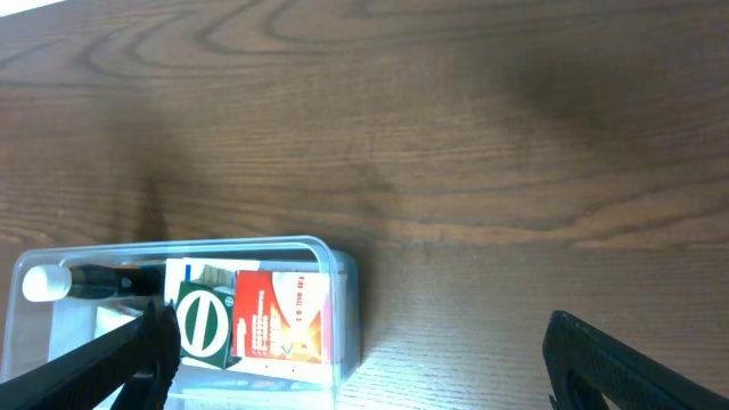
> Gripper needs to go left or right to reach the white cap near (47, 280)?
Left
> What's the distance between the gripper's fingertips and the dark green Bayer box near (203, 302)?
26.9 cm
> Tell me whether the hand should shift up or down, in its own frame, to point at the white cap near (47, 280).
Down
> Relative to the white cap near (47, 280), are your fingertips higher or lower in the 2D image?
Lower
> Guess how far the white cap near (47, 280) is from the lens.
30.2 cm
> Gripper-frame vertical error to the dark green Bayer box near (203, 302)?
14.0 cm down
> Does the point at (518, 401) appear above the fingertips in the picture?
No
